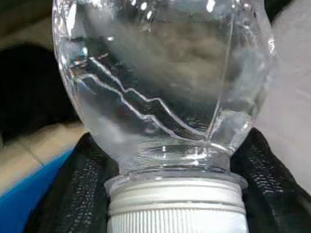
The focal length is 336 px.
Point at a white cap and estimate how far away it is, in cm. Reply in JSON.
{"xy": [178, 226], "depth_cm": 6.0}
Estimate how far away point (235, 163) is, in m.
0.071
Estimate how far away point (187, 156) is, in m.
0.069
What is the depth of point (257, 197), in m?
0.064
